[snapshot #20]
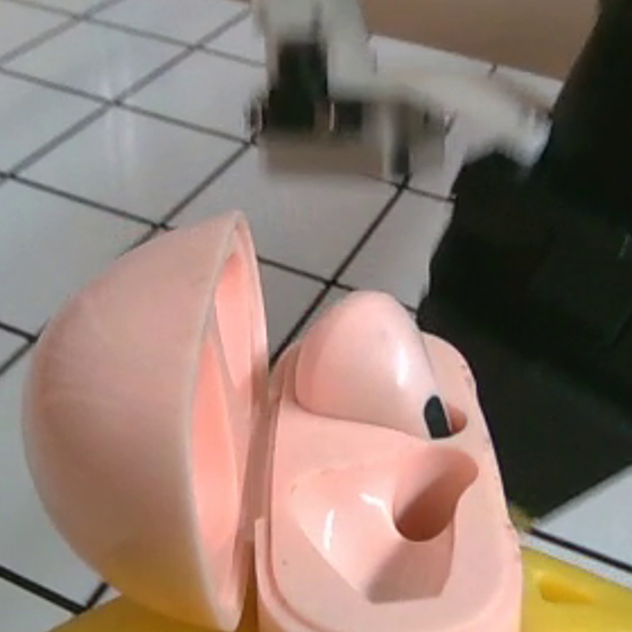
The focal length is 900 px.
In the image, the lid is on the left.
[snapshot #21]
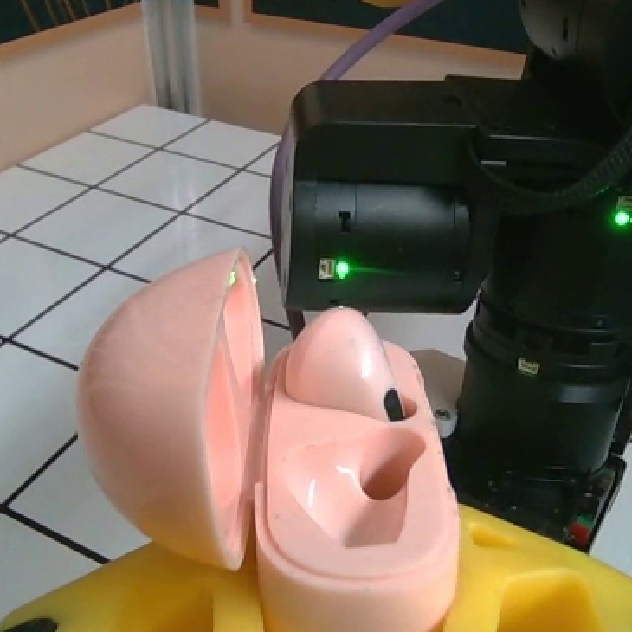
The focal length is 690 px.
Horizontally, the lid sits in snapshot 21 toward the left.
